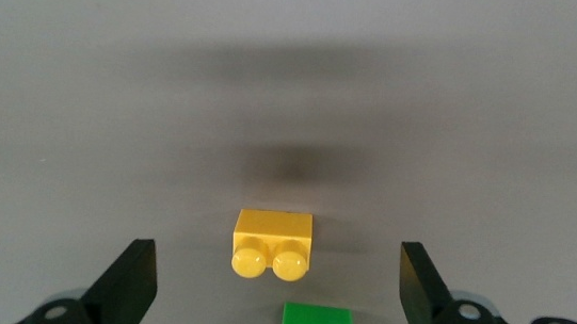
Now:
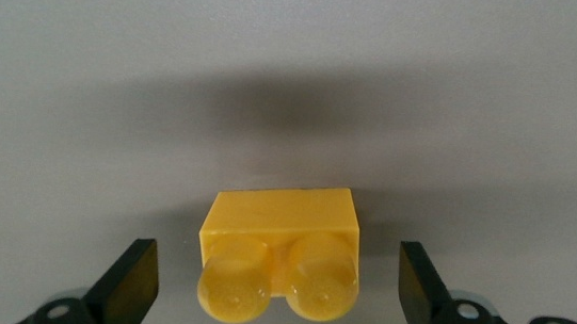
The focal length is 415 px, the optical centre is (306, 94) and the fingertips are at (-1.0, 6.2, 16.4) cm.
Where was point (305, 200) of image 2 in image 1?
[287, 219]
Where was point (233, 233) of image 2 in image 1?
[249, 235]
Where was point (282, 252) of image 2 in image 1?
[273, 247]
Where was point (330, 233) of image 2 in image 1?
[297, 240]
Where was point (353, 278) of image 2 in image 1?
[305, 263]
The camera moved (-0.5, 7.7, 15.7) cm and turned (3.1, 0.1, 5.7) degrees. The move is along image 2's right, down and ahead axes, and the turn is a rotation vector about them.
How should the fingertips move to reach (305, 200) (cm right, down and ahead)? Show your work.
In image 1: (287, 219)
Lens distortion: small
Without the rotation = (287, 219) rotated by (-3.1, -0.1, -5.7) degrees = (300, 245)
Parallax in y = 245 - 200 = 45 px
Pixels from centre = 245 - 94 = 151 px
Depth = (focal length * move down - pixels from centre * move ahead) / parallax = (415 * 7.7 - 151 * 15.7) / 45 = (3195.5 - 2370.7) / 45 = 824.8 / 45 = 18.3 cm
Right of the camera = (x - centre x) * depth / focal length = (305 - 306) * 18.3 / 415 = 0.0 cm
Down from the camera = (y - centre y) * depth / focal length = (200 - 94) * 18.3 / 415 = 4.7 cm
Offset = (right, down, depth) - fingertips = (0.0, 4.7, 18.3) - (-1.0, 6.2, 16.4) = (1.0, -1.5, 1.9) cm
Between the fingers? no
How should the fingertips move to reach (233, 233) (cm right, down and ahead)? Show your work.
In image 1: (249, 235)
Lens distortion: small
Without the rotation = (249, 235) rotated by (-3.1, -0.1, -5.7) degrees = (263, 266)
Parallax in y = 266 - 233 = 33 px
Pixels from centre = 266 - 94 = 172 px
Depth = (focal length * move down - pixels from centre * move ahead) / parallax = (415 * 7.7 - 172 * 15.7) / 33 = (3195.5 - 2700.4) / 33 = 495.1 / 33 = 15.0 cm
Right of the camera = (x - centre x) * depth / focal length = (233 - 306) * 15.0 / 415 = -2.6 cm
Down from the camera = (y - centre y) * depth / focal length = (233 - 94) * 15.0 / 415 = 5.0 cm
Offset = (right, down, depth) - fingertips = (-2.6, 5.0, 15.0) - (-1.0, 6.2, 16.4) = (-1.6, -1.2, -1.4) cm
Between the fingers? maybe
